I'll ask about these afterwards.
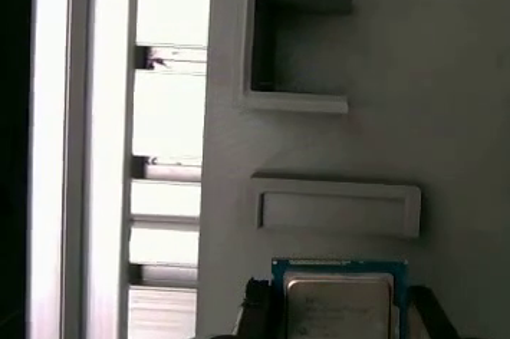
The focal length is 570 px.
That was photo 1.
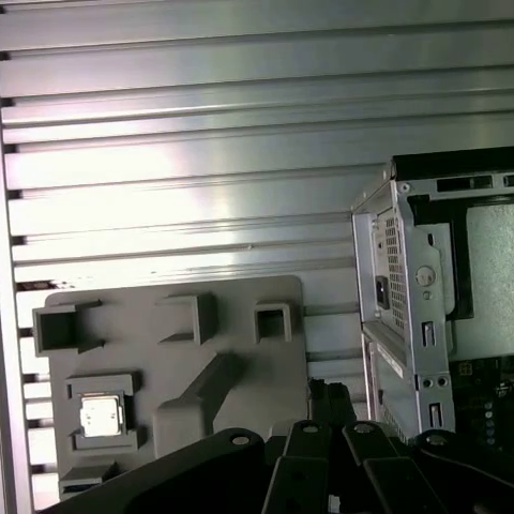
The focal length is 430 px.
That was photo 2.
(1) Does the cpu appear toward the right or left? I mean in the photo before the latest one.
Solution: Right.
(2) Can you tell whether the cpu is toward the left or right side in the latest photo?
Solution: Left.
